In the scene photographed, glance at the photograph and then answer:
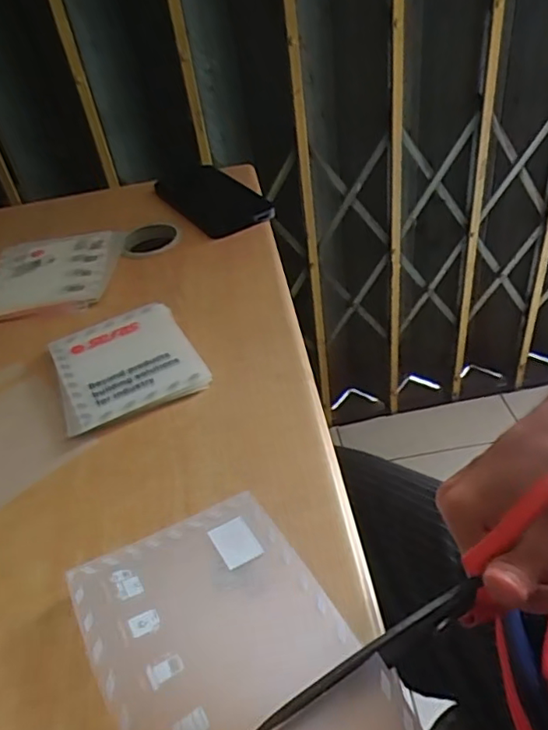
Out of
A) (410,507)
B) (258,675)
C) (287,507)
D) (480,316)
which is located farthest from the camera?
(480,316)

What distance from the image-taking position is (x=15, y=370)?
44.6cm

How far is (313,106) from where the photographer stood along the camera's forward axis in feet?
3.190

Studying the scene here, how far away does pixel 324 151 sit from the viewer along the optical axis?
3.605ft

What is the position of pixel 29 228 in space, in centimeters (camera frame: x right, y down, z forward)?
(-27.9, -15.6, 65.9)

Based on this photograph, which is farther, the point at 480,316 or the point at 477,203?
the point at 480,316

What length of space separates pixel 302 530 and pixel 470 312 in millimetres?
1039

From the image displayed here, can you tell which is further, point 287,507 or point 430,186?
point 430,186

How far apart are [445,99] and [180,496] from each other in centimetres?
106.3

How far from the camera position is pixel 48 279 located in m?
0.524

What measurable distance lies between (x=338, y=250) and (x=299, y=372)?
2.364 feet

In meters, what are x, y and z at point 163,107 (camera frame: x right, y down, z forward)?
(-0.173, -0.400, 0.896)

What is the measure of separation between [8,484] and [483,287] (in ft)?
3.517

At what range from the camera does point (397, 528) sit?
53.6 centimetres

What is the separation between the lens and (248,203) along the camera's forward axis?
2.236ft

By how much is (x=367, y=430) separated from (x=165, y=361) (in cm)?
99.9

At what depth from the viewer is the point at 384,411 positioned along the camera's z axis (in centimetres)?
140.8

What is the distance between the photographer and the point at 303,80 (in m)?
0.893

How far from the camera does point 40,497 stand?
0.349 metres

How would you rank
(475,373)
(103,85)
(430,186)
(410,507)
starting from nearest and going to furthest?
1. (410,507)
2. (103,85)
3. (430,186)
4. (475,373)

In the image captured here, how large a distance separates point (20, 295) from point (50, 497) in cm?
23.2

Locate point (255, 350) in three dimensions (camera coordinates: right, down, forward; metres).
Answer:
(-0.014, -0.011, 0.437)
